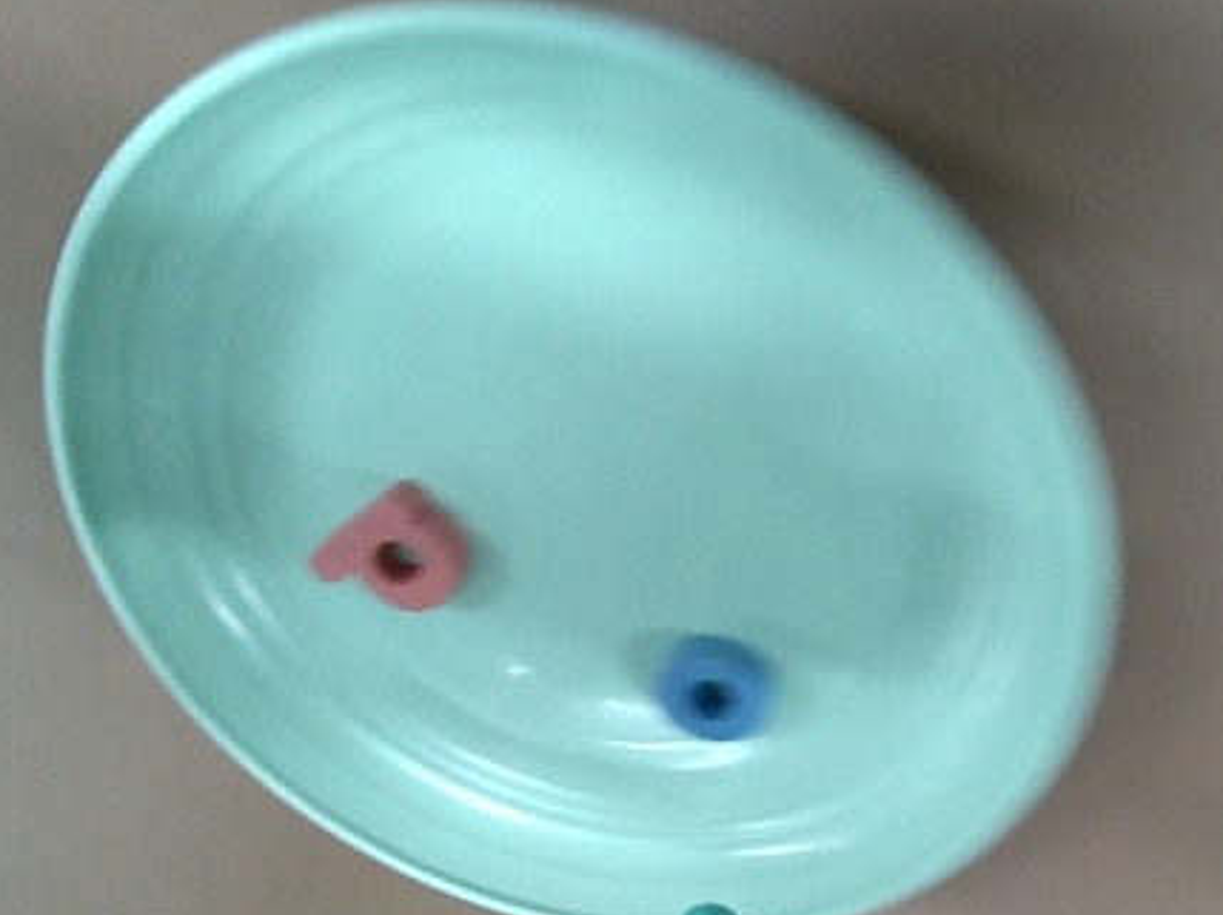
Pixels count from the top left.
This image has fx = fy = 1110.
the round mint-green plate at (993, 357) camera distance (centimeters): 17.8
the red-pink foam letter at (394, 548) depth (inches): 9.2
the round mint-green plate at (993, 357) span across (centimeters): 19.3
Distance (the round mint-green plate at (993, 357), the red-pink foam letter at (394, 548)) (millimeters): 131
